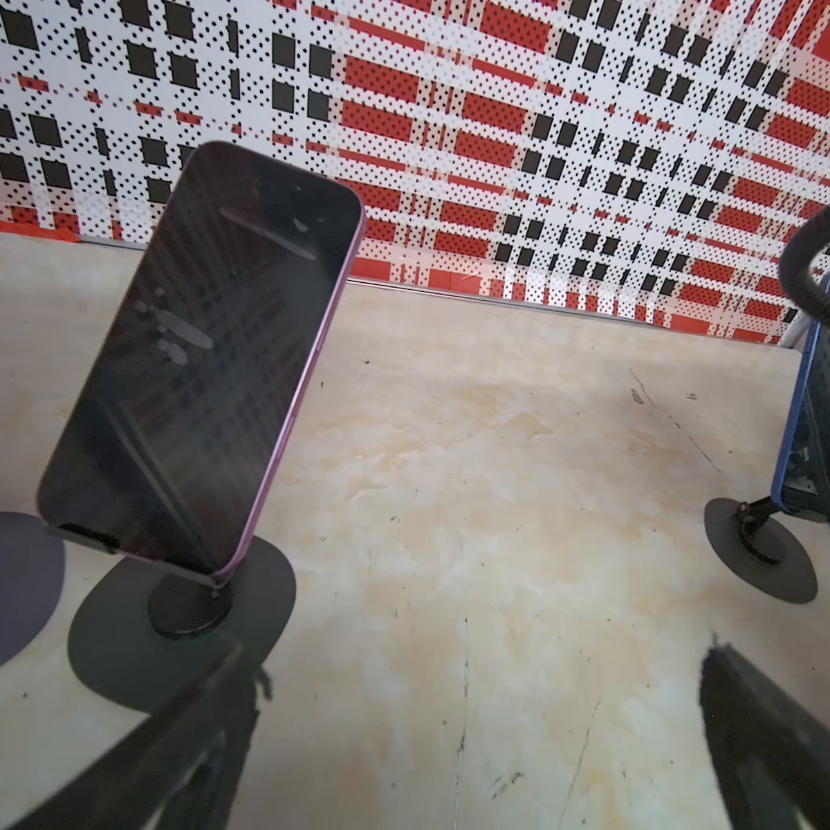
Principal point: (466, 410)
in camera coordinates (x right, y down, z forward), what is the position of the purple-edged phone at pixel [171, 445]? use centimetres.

[-10.9, 1.1, 16.6]

